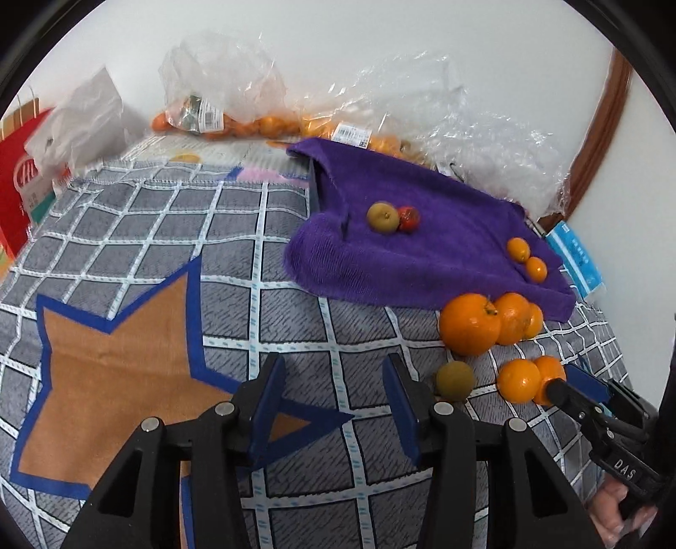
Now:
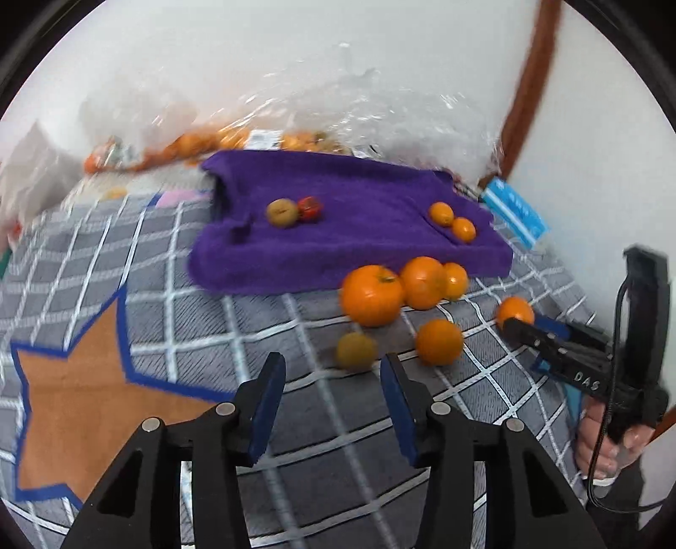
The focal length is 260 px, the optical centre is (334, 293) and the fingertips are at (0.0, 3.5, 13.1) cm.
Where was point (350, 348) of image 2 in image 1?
[455, 377]
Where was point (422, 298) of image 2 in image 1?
[509, 335]
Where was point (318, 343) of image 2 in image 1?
[419, 367]
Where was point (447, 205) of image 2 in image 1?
[525, 243]
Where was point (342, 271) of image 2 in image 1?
[438, 293]
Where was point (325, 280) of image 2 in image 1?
[423, 299]
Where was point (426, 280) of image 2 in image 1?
[516, 318]
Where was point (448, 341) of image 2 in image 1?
[527, 381]
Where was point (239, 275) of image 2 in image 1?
[343, 277]
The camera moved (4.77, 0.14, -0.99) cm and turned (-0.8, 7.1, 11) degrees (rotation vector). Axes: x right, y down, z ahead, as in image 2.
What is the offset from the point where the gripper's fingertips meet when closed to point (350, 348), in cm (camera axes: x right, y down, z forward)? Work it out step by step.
Same point in image 1: (455, 377)
Lens distortion: too large to triangulate
Depth ≈ 14.4 cm
Right of the camera = (x − centre x) × depth / focal length = (350 − 334) × 14.4 / 260 = 0.9 cm
Down from the camera = (y − centre y) × depth / focal length = (348 − 293) × 14.4 / 260 = 3.0 cm
Offset = (right, down, depth) − fingertips = (0.9, 3.0, 14.4) − (0.0, 3.5, 13.1) = (0.9, -0.5, 1.3) cm
Is that point where the fingertips would close? maybe
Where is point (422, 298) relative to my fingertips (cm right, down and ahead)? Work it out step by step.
Same point in image 1: (509, 335)
Lens distortion: too large to triangulate
Depth ≈ 19.0 cm
Right of the camera ≈ 6.7 cm
Down from the camera ≈ 0.4 cm
Offset = (right, down, depth) − fingertips = (6.7, 0.4, 19.0) − (0.0, 3.5, 13.1) = (6.7, -3.1, 5.9) cm
Is that point where the fingertips would close? no
